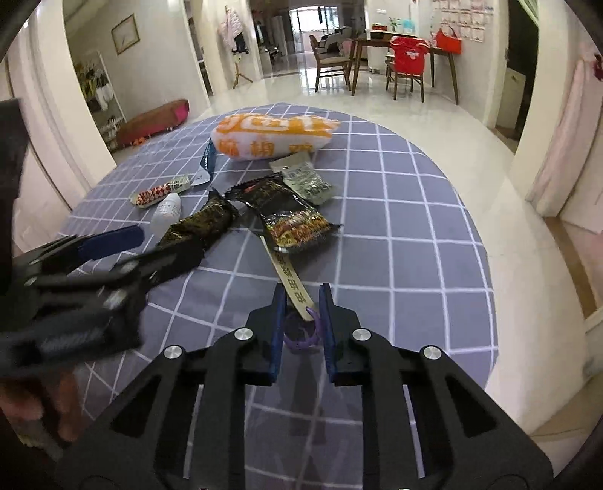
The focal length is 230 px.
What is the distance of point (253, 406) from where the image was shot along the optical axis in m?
0.08

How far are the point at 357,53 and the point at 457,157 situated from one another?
5.487 ft

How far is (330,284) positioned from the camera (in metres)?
0.12

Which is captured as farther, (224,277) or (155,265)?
(224,277)

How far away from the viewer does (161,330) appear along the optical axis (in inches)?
4.46

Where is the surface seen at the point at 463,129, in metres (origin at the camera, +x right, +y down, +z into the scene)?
(1.533, -0.981, 1.655)

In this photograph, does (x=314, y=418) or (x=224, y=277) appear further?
(x=224, y=277)

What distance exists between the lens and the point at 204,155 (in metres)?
0.23

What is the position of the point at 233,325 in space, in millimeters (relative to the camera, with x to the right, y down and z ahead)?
(-36, 48, 111)

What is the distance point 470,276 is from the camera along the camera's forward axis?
111 mm

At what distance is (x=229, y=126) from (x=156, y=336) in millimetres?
179

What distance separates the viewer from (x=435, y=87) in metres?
2.52

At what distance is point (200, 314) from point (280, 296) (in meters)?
0.05

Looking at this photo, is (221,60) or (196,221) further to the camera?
(221,60)

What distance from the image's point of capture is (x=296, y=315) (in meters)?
0.11

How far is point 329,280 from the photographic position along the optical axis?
12.2 cm

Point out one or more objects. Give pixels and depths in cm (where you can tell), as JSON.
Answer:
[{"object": "purple ring", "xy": [302, 336]}, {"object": "silvery grey foil sachet", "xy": [307, 177], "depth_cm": 17.3}]

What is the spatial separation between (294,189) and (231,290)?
0.274 feet
